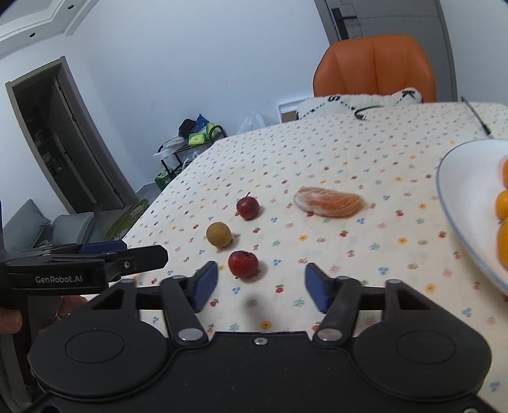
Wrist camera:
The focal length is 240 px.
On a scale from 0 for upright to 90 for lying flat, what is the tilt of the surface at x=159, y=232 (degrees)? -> 90
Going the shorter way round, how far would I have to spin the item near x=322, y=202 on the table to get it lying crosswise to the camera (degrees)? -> 30
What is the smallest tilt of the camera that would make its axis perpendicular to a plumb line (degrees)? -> 32
